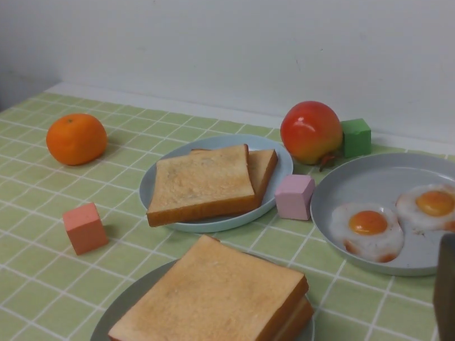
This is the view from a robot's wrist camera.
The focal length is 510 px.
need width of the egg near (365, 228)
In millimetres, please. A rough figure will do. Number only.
76
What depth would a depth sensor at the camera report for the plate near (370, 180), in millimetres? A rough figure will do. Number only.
590
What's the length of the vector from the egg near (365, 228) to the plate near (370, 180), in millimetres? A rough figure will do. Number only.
91
